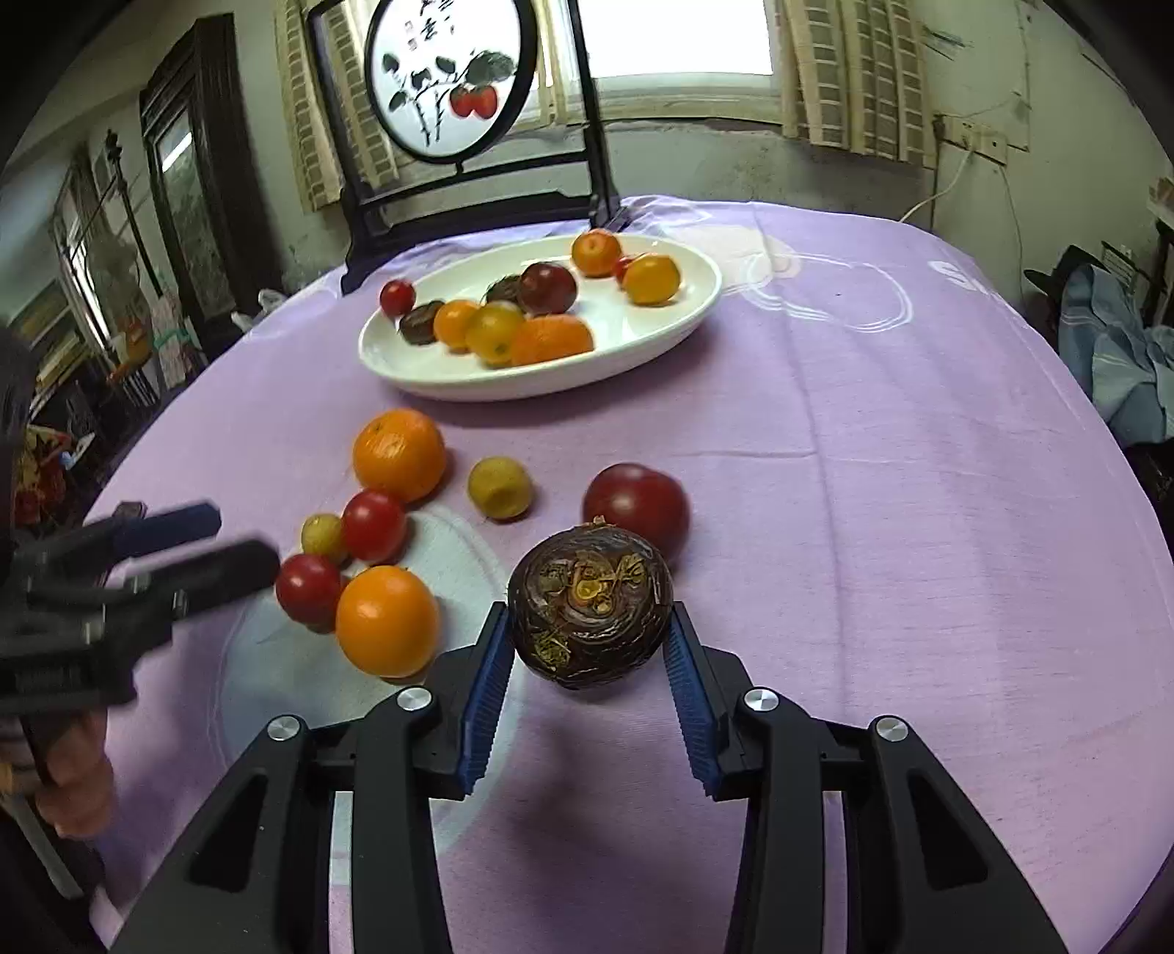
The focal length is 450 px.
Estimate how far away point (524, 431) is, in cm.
22.9
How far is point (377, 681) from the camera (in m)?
0.146
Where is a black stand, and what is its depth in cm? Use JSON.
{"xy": [376, 240], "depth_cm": 50.9}
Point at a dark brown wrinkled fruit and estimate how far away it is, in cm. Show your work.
Pixel: (593, 591)
Edges: (514, 627), (670, 582)
Span in the image = √((670 - 514)² + (627 - 582)²) = 162 px
Physical span ≈ 4.1 cm
Depth = focal length × physical span / span in the image = 450 × 4.1 / 162 = 11.4 cm
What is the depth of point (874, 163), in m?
0.653
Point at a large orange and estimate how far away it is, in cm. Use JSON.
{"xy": [397, 455], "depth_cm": 18.4}
